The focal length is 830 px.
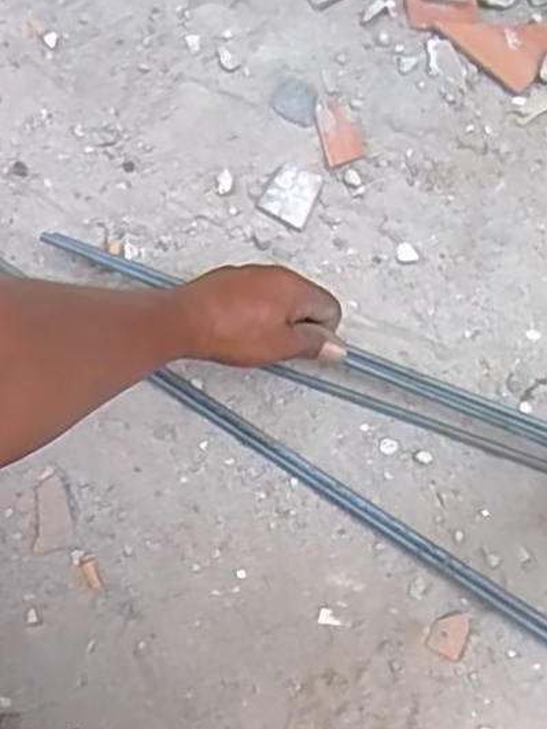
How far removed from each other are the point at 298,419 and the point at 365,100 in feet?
0.99

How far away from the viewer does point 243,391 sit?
0.66 meters

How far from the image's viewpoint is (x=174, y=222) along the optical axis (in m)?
0.70

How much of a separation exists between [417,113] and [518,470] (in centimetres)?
33.0

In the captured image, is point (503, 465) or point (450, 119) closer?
point (503, 465)

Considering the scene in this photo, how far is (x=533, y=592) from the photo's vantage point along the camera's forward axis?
25.01 inches

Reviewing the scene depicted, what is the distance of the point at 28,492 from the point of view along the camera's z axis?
25.20 inches

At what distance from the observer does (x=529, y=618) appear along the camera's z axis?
624 mm

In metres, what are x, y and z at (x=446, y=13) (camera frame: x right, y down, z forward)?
(0.160, -0.327, 0.789)

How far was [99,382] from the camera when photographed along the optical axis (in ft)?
1.36

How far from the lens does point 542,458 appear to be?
2.159 feet

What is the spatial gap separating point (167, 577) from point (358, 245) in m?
0.32

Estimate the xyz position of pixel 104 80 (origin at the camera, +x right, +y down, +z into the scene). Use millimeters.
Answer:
(-149, -250, 727)

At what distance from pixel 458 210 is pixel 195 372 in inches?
10.69

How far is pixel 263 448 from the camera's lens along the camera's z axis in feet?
2.13

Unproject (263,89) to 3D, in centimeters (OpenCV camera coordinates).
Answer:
(-1.0, -24.3, 73.8)

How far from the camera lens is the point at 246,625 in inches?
24.69

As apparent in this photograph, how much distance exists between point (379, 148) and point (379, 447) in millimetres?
268

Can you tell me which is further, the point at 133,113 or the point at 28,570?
the point at 133,113

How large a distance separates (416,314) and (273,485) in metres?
0.19

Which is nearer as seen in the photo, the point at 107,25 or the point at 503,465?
the point at 503,465
